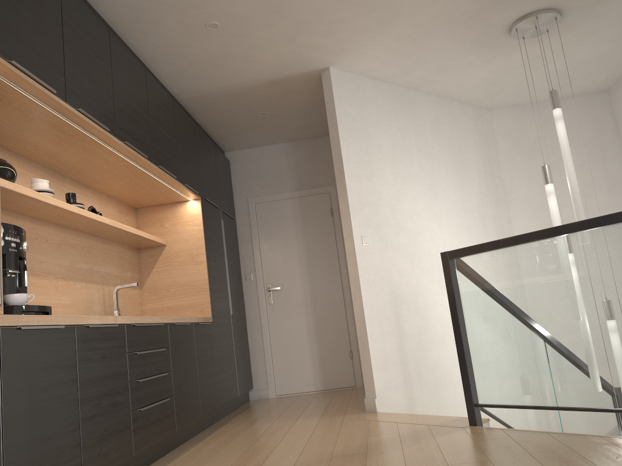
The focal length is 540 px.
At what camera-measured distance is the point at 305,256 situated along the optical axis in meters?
5.75

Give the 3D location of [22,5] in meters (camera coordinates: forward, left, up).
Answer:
(2.40, 1.29, 1.01)

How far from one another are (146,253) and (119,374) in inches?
78.9

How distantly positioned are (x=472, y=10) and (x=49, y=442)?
143 inches

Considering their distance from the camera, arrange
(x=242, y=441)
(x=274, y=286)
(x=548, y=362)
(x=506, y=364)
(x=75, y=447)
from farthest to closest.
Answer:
(x=274, y=286) → (x=242, y=441) → (x=506, y=364) → (x=548, y=362) → (x=75, y=447)

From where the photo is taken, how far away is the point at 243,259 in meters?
5.82

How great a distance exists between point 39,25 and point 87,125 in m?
0.56

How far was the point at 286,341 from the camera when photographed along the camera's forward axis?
5.63m

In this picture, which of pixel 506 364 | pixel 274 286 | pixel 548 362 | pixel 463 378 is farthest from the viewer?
pixel 274 286

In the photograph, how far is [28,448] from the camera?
6.63 feet

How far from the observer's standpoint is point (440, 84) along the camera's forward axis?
16.2ft

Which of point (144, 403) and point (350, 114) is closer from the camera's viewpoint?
point (144, 403)

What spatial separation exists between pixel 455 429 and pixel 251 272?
10.5 feet

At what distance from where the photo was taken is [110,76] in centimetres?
322

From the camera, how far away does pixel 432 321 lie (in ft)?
14.7

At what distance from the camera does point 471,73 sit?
15.8 feet

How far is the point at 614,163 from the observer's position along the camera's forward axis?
5523 mm

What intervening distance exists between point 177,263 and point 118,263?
0.52 meters

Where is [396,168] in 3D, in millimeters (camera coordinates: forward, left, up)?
(4601, -734, 547)

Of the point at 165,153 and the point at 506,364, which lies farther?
the point at 165,153

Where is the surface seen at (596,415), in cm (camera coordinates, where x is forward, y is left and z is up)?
(391, -207, -132)

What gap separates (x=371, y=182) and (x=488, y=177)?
5.65 feet

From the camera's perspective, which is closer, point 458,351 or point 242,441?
point 458,351
